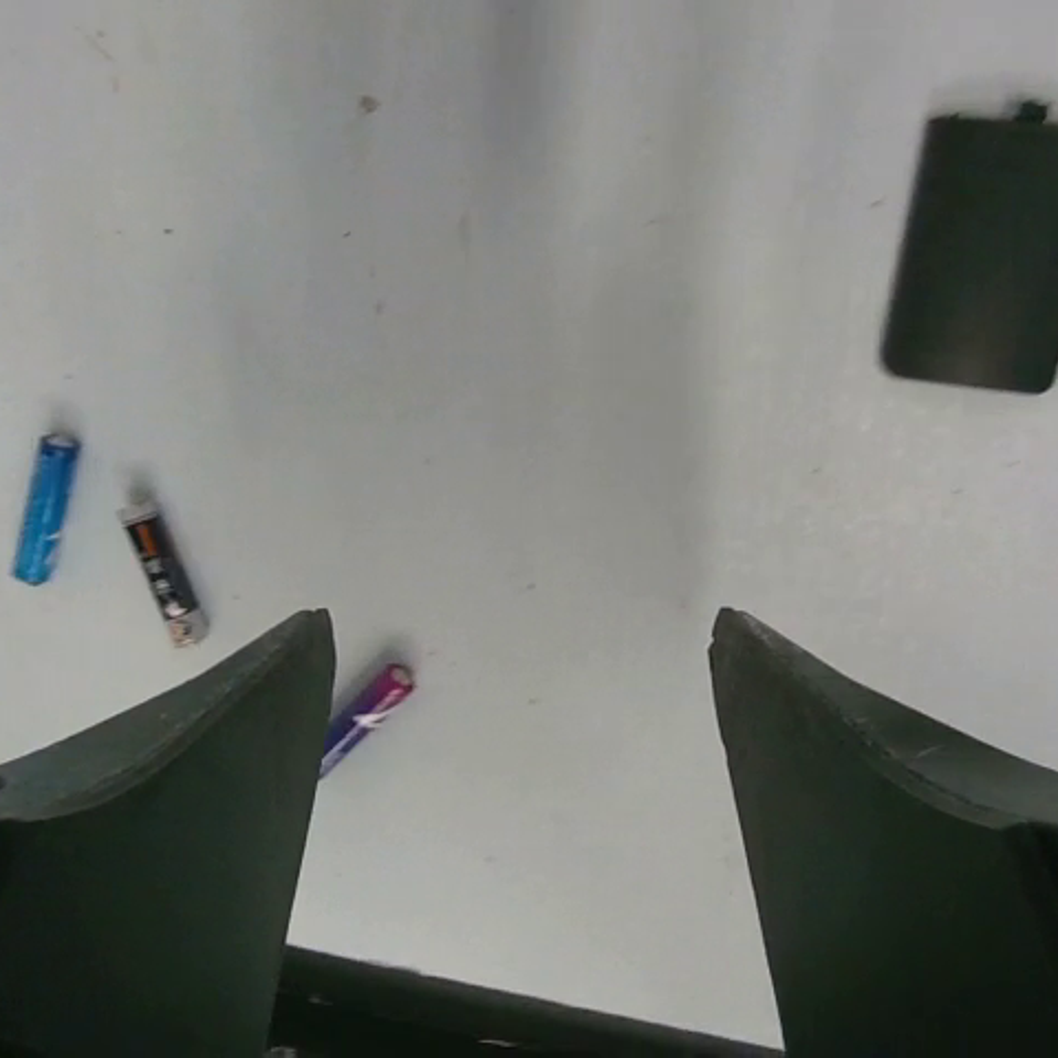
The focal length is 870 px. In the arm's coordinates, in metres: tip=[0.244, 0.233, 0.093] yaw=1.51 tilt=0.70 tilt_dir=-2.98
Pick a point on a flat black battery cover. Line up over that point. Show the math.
Flat black battery cover: at (997, 250)
Where the gripper would land: (579, 536)
Offset right in the picture ≈ 0.093 m
Offset up in the picture ≈ 0.070 m
Picture right, in the arm's axes = (cos(yaw), sin(yaw)) = (cos(1.51), sin(1.51)) = (0.061, 0.998)
Picture up, in the arm's axes = (-sin(yaw), cos(yaw)) = (-0.998, 0.061)
Move = offset right × picture right + offset up × picture up = 0.093 × (0.061, 0.998) + 0.070 × (-0.998, 0.061) = (-0.064, 0.097) m
New position = tip + move = (0.244, 0.233) + (-0.064, 0.097) = (0.180, 0.330) m
Distance to move = √((-0.064)² + 0.097²) = 0.116 m
Lined up before the move (within 0.02 m)? 0.116 ≥ 0.02, so no
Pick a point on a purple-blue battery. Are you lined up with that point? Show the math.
Purple-blue battery: at (364, 713)
Where the gripper would land: (579, 536)
Offset right in the picture ≈ -0.059 m
Offset up in the picture ≈ -0.051 m
Picture right, in the arm's axes = (cos(yaw), sin(yaw)) = (cos(1.51), sin(1.51)) = (0.061, 0.998)
Picture up, in the arm's axes = (-sin(yaw), cos(yaw)) = (-0.998, 0.061)
Move = offset right × picture right + offset up × picture up = -0.059 × (0.061, 0.998) + (-0.051) × (-0.998, 0.061) = (0.047, -0.062) m
New position = tip + move = (0.244, 0.233) + (0.047, -0.062) = (0.291, 0.171) m
Distance to move = √(0.047² + (-0.062)²) = 0.078 m
Lined up (within 0.02 m)? 0.078 ≥ 0.02, so no
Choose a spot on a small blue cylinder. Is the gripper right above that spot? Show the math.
Small blue cylinder: at (42, 505)
Where the gripper would land: (579, 536)
Offset right in the picture ≈ -0.149 m
Offset up in the picture ≈ 0.006 m
Picture right, in the arm's axes = (cos(yaw), sin(yaw)) = (cos(1.51), sin(1.51)) = (0.061, 0.998)
Picture up, in the arm's axes = (-sin(yaw), cos(yaw)) = (-0.998, 0.061)
Move = offset right × picture right + offset up × picture up = -0.149 × (0.061, 0.998) + 0.006 × (-0.998, 0.061) = (-0.015, -0.148) m
New position = tip + move = (0.244, 0.233) + (-0.015, -0.148) = (0.229, 0.085) m
Distance to move = √((-0.015)² + (-0.148)²) = 0.149 m
Lined up (within 0.02 m)? 0.149 ≥ 0.02, so no
